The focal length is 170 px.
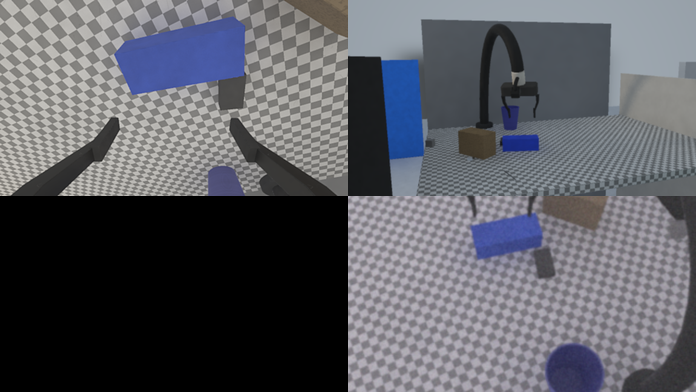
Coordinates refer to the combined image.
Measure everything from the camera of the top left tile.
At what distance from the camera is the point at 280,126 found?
12.04 inches

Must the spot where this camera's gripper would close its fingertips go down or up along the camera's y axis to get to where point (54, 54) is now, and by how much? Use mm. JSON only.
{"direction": "up", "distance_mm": 83}

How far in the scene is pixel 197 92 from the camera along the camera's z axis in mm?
268

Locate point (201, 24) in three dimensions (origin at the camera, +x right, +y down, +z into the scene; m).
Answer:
(0.033, -0.089, 0.203)

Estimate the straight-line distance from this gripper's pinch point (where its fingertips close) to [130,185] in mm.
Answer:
400

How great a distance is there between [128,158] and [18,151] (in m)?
0.250

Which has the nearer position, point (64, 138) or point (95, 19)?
point (95, 19)

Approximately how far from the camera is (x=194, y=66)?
189 millimetres

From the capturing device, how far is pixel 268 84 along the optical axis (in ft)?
0.837

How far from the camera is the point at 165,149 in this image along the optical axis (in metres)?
0.356

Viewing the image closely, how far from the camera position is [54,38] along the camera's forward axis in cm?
22.5

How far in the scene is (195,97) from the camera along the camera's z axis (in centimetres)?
27.4

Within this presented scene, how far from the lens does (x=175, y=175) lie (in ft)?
1.365

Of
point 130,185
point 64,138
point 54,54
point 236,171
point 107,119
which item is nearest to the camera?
point 54,54

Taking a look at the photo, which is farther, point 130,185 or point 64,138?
point 130,185

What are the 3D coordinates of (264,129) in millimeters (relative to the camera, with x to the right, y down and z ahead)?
(168, 59, 312)

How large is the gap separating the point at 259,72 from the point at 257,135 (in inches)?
5.44

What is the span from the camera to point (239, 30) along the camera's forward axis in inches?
6.50

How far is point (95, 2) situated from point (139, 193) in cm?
47.8

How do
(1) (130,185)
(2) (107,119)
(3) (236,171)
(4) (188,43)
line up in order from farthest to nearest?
(1) (130,185), (3) (236,171), (2) (107,119), (4) (188,43)

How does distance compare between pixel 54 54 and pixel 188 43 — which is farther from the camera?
pixel 54 54

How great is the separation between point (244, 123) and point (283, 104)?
0.069m

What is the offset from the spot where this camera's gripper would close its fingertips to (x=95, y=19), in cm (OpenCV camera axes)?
(-9.9, -12.0, 6.8)

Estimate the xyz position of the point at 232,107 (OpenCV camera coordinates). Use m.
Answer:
(0.092, 0.015, 0.261)

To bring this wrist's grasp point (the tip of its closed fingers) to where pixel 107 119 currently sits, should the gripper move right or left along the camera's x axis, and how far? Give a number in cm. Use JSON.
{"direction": "left", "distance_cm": 12.4}

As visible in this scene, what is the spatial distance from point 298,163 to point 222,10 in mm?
374

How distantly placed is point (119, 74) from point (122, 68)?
64mm
